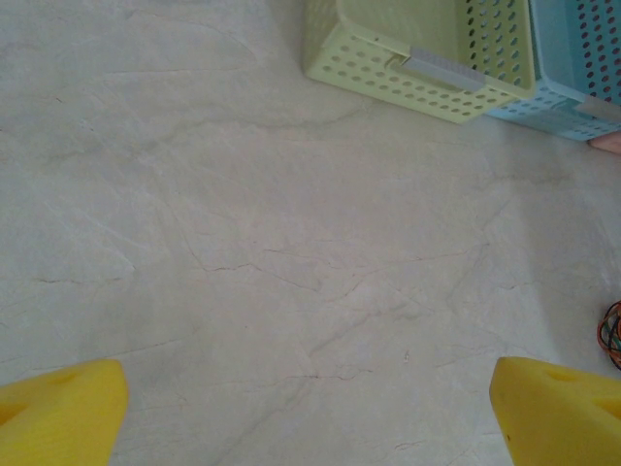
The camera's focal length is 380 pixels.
| end effector lateral offset to the pale green perforated plastic basket seen at (x=464, y=67) | 129 millimeters to the right. |
| the blue basket seen at (x=574, y=106) horizontal side vs hand | Right. |
| in-hand camera vertical offset from the gripper's centerline to the pale green perforated plastic basket seen at (x=464, y=67) | 59 millimeters up. |
| forward distance from the gripper tips along the approach axis to the blue basket seen at (x=574, y=106) | 341 millimeters. |
